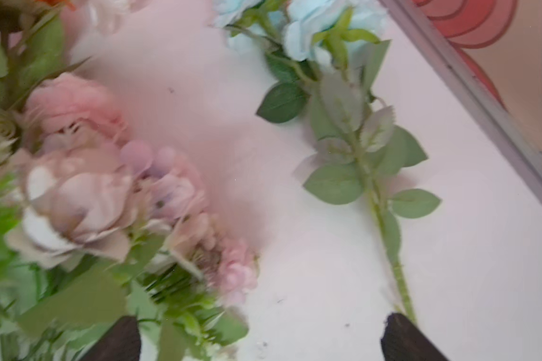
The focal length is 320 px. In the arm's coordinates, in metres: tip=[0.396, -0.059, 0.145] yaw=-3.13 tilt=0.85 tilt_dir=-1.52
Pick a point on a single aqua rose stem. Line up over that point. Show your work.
Single aqua rose stem: pixel (317, 9)
Going straight down, the gripper lands at: (273, 307)
Gap right in the picture ~ 0.033 m
Gap up in the picture ~ 0.190 m
Picture right, in the arm's axes = (cos(yaw), sin(yaw)) = (cos(-3.13), sin(-3.13)) = (-1.000, -0.012)
Picture up, in the arm's axes = (-sin(yaw), cos(yaw)) = (0.012, -1.000)
Move = gap right * picture right + gap up * picture up = 0.033 * (-1.000, -0.012) + 0.190 * (0.012, -1.000) = (-0.031, -0.190) m
Goal = tip + move = (0.396, -0.059) + (-0.031, -0.190) = (0.365, -0.249) m
Distance to move = sqrt((-0.031)**2 + (-0.190)**2) = 0.193 m
Already lined up (within 0.02 m)? 0.193 >= 0.02, so no
